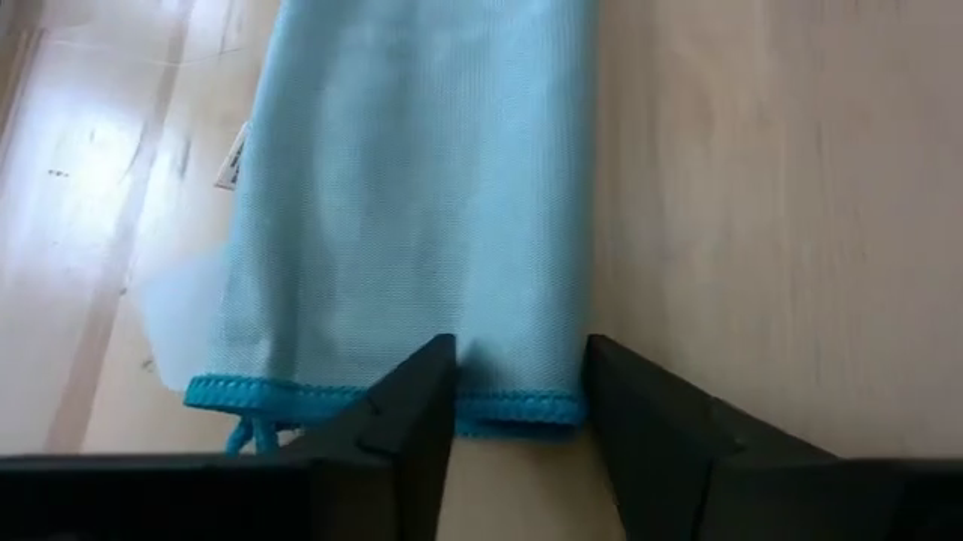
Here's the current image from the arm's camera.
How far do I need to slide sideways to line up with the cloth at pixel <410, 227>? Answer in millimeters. 28 mm left.
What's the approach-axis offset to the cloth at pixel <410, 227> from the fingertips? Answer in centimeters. 2.0 cm.
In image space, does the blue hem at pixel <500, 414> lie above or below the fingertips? In the picture, the blue hem at pixel <500, 414> is below the fingertips.
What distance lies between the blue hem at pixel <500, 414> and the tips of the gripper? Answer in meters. I'd put it at 0.017 m.
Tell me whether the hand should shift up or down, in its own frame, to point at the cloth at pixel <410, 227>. Shift up.
